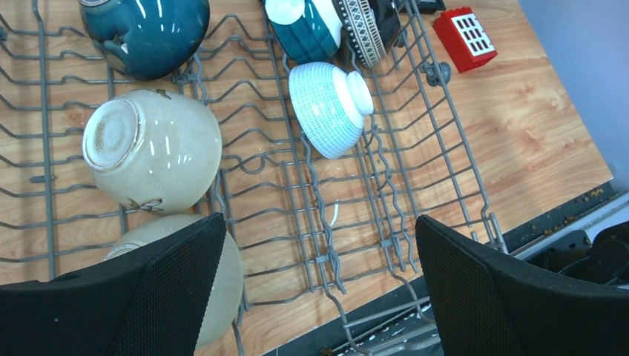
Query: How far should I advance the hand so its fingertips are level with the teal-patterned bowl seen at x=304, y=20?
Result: About 25.6 centimetres.
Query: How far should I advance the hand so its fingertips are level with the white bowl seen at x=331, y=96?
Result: About 18.5 centimetres.
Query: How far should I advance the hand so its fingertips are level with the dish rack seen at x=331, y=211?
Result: About 13.8 centimetres.
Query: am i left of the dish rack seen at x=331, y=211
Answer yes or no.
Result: yes
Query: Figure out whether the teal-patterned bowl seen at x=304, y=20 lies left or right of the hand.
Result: That's left.
